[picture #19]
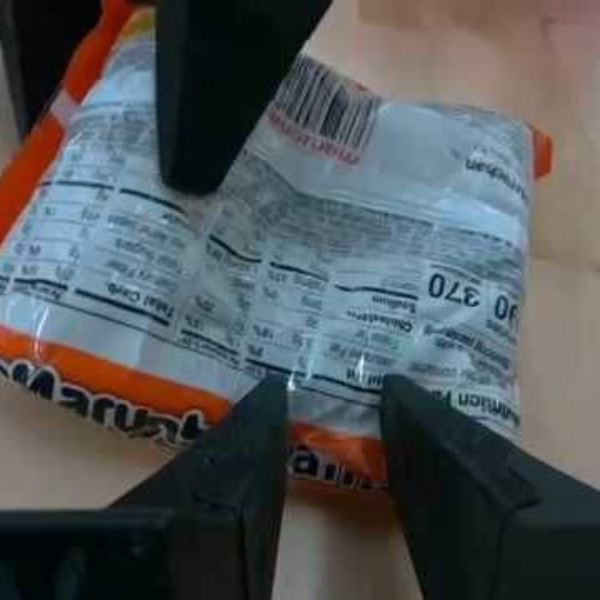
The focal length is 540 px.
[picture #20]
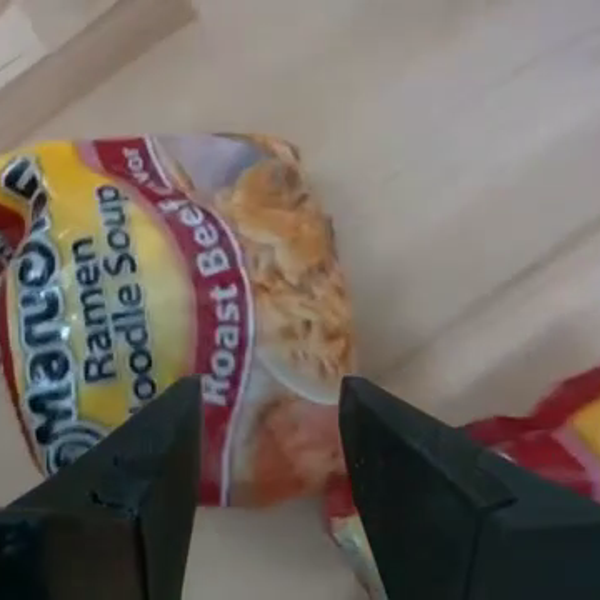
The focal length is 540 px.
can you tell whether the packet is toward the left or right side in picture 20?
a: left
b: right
a
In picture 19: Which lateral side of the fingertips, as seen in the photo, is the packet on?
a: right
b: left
b
